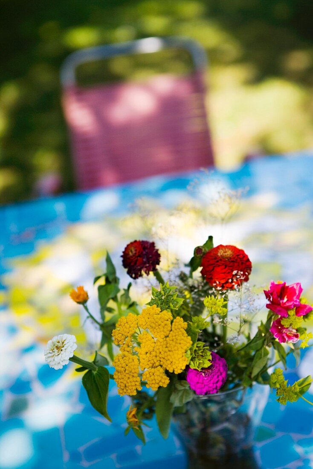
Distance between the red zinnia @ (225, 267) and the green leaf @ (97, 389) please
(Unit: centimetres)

21.8cm

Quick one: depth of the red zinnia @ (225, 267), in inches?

38.3in

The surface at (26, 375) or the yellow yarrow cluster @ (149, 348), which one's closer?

The yellow yarrow cluster @ (149, 348)

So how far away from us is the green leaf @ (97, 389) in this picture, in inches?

39.8in

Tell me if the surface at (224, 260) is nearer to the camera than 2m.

Yes

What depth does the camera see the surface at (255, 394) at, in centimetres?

110.7cm

